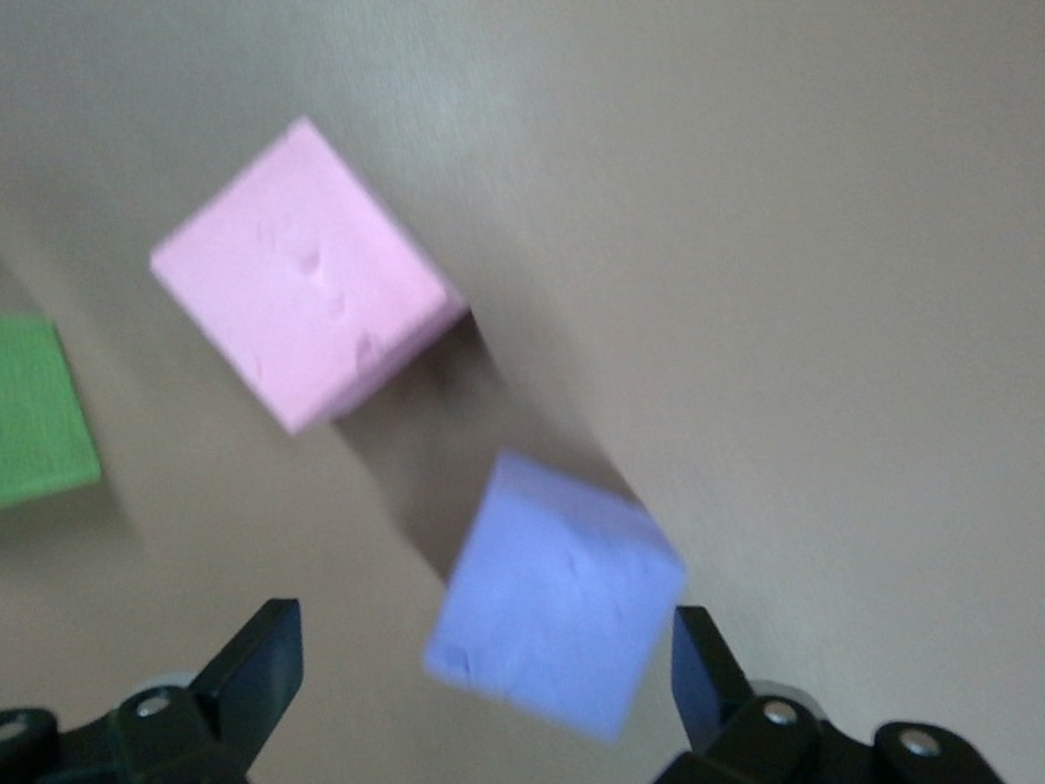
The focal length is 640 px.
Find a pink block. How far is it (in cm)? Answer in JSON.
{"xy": [291, 270], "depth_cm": 17.5}
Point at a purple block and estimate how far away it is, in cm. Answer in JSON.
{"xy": [567, 580], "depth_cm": 18.6}
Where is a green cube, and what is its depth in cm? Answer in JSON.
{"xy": [49, 456], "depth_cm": 21.4}
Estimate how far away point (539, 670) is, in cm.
18.9
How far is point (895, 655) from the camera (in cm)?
25.0
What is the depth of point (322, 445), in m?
0.239
